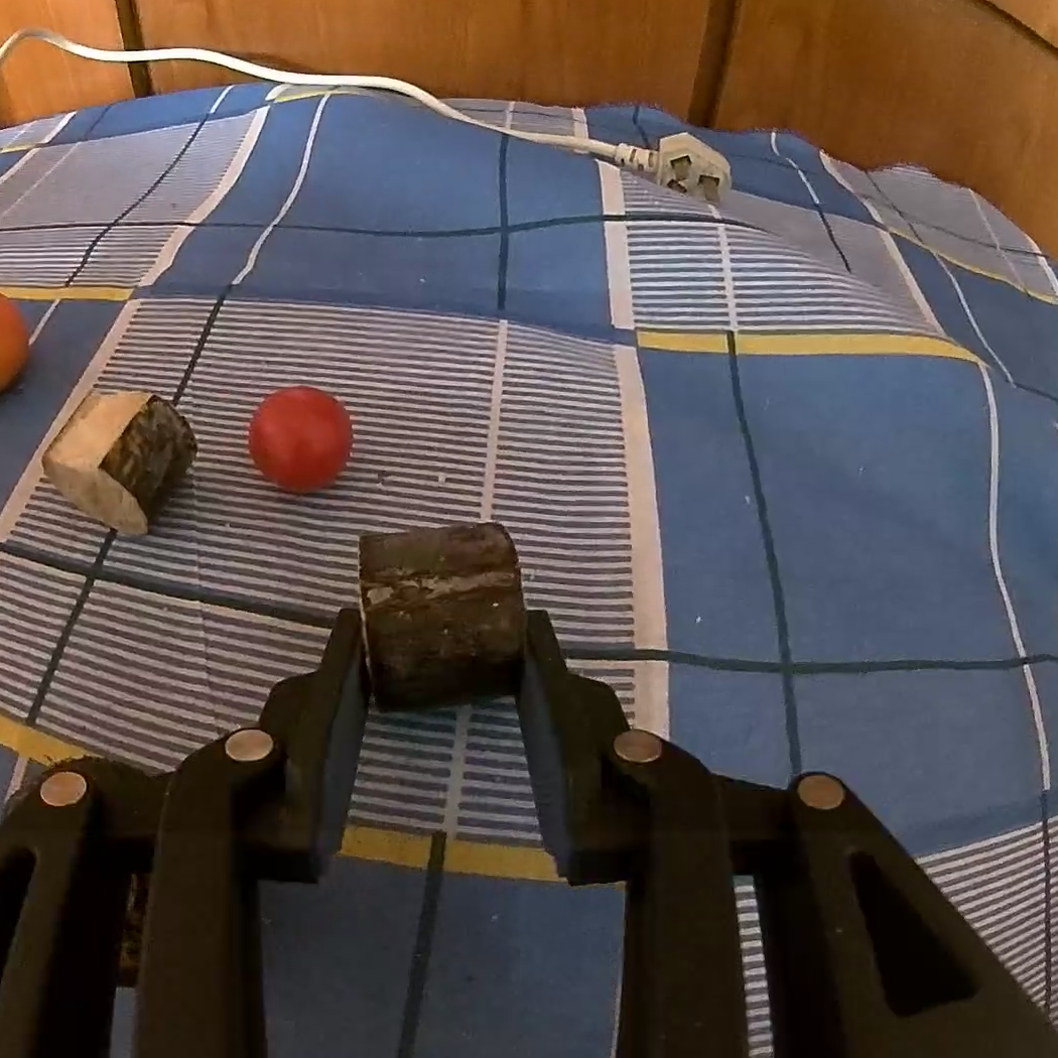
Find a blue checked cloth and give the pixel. (807,465)
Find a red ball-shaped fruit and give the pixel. (298,438)
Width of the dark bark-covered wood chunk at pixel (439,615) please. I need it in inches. 1.1 in
